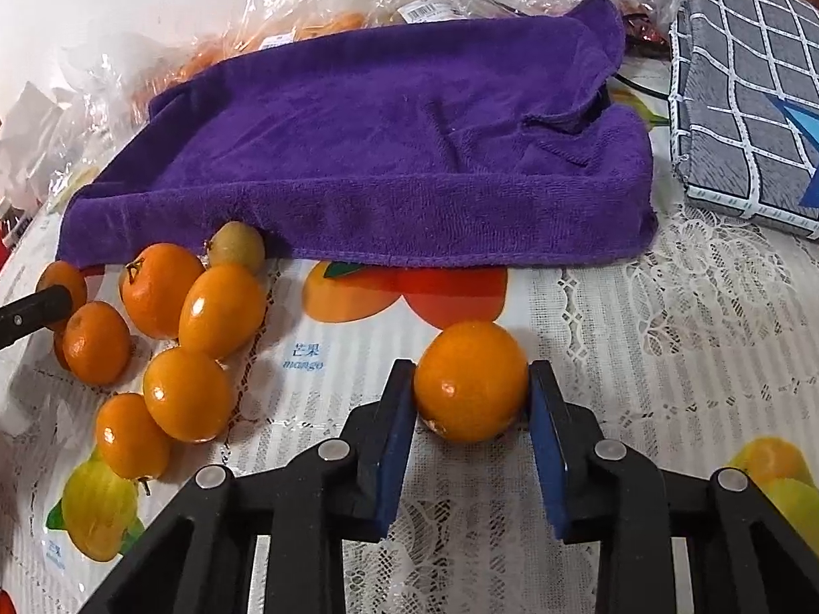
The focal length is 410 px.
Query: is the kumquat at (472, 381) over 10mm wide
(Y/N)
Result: Y
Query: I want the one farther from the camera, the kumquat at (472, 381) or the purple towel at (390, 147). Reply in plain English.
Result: I think the purple towel.
